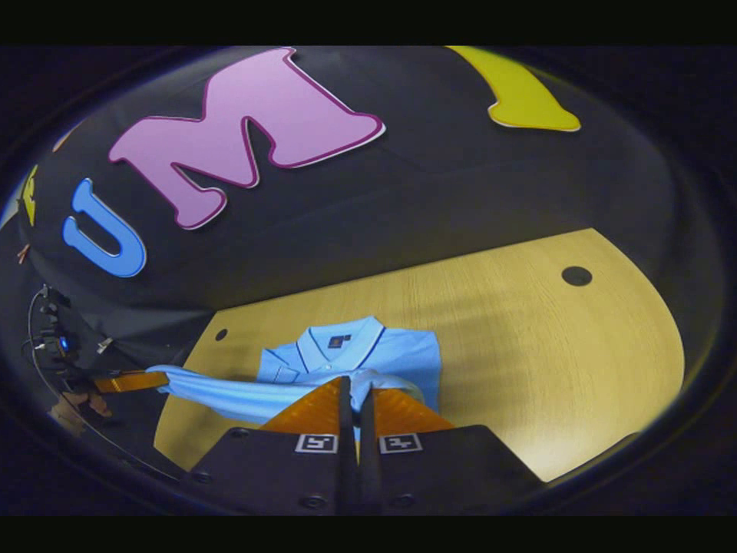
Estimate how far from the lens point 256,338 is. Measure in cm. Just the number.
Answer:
51.2
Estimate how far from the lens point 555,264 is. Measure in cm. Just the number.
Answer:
34.3
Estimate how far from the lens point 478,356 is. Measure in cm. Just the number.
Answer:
28.1
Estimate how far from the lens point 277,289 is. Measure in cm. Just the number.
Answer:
52.5
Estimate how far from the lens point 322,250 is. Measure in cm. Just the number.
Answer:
44.3
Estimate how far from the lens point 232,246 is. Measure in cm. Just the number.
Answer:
41.7
